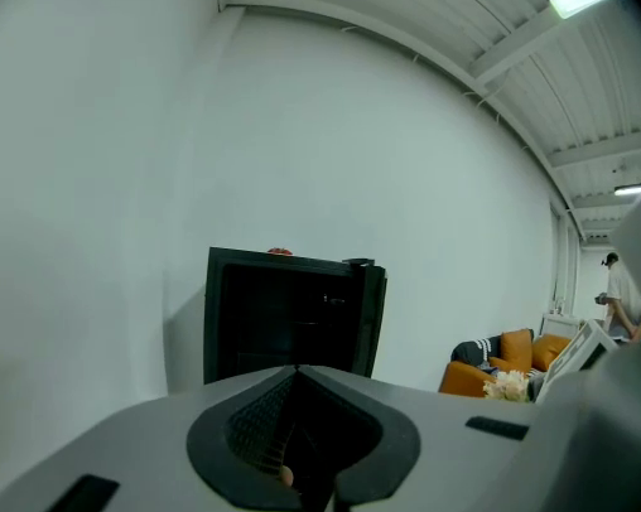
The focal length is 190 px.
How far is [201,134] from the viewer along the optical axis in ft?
2.188

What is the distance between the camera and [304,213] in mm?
786

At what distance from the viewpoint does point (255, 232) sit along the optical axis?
726 mm

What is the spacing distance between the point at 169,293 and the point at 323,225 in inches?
27.26

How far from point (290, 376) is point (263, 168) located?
0.813 m

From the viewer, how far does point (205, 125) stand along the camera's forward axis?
0.672 metres

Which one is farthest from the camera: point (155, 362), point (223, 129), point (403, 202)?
point (403, 202)

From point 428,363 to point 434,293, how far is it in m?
0.425

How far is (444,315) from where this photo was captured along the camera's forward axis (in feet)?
3.299

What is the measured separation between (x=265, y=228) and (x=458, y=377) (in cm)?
137.9

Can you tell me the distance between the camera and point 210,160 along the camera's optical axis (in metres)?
0.679

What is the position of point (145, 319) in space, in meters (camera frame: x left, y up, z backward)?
(0.664, -0.233, -0.526)

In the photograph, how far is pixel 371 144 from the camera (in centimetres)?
89.9

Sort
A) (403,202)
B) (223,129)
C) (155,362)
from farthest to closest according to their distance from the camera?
(403,202), (223,129), (155,362)

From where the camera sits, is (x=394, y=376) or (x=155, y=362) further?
(x=394, y=376)

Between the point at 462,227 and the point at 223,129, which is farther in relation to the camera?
the point at 462,227

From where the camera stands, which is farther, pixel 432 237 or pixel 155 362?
pixel 432 237

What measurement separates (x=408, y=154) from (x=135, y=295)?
1446 mm

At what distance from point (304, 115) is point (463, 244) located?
113.7 cm

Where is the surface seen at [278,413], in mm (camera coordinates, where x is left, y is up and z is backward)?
(19, -78, -75)

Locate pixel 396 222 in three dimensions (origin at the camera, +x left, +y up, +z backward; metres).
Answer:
(-0.372, 0.165, -0.917)

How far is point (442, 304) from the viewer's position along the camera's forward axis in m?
0.999

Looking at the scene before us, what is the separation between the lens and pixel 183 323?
614 millimetres
